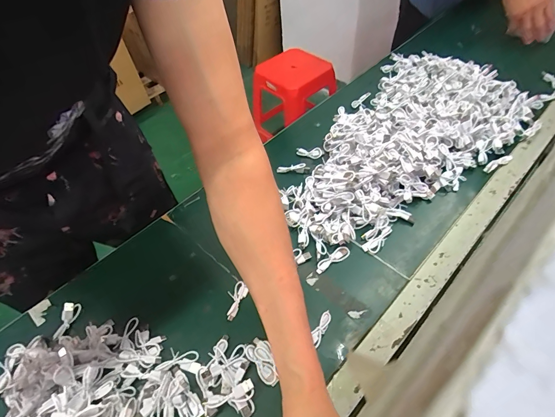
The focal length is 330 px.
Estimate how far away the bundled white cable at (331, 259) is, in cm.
53.0
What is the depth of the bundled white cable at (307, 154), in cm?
69.2
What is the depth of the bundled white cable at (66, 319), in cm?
50.0
